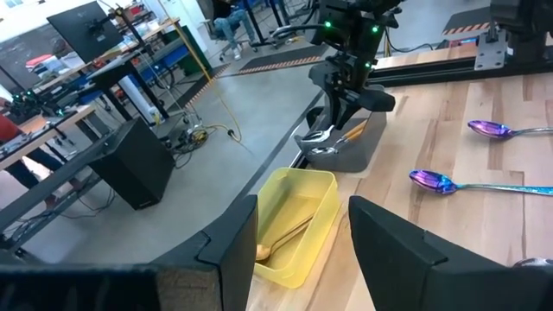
<question>What's the straight-line gap from fingertip to the gold spoon at x=265, y=250, in inches? Reply in plain English.</question>
<answer>From the fingertips, the distance to the gold spoon at x=265, y=250 comes to 14.5 inches.</answer>
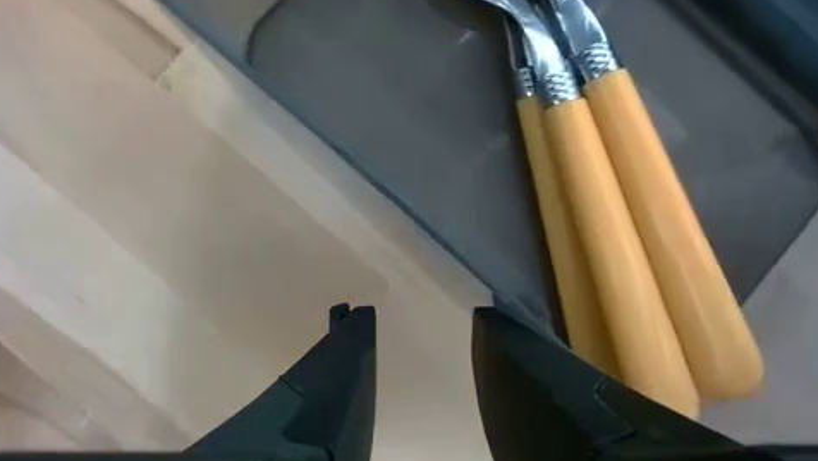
<question>What's the straight-line gap from fingertip to the spoon at x=686, y=270, in inches? Reply in plain English.</question>
<answer>From the fingertips, the distance to the spoon at x=686, y=270 comes to 3.2 inches.</answer>
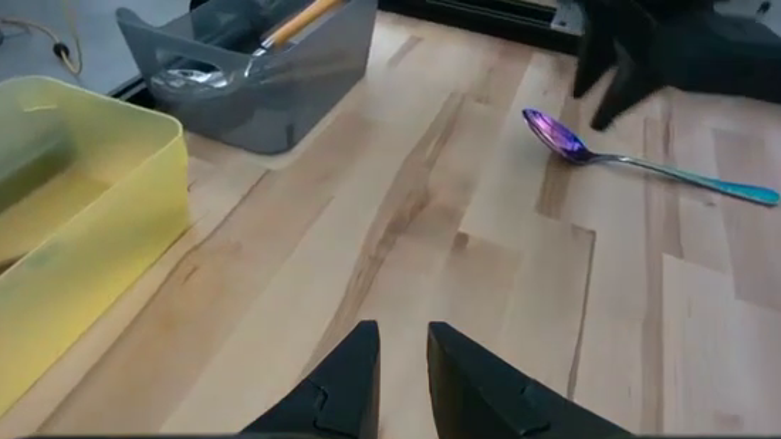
<question>What's the straight-line gap from fingertip to the teal handle, in inches? Reply in plain English.</question>
<answer>From the fingertips, the distance to the teal handle comes to 15.4 inches.</answer>
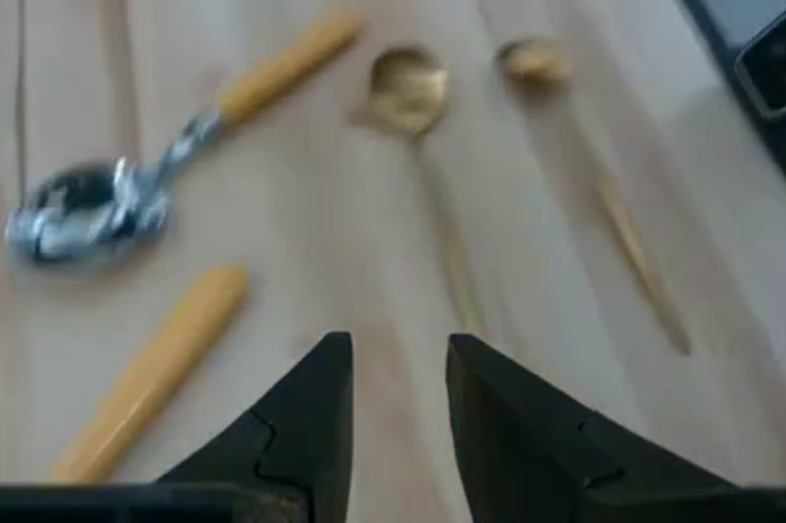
<question>What's the straight-line gap from fingertip to the gold spoon at x=410, y=77, in inches? Reply in plain English.</question>
<answer>From the fingertips, the distance to the gold spoon at x=410, y=77 comes to 7.7 inches.</answer>
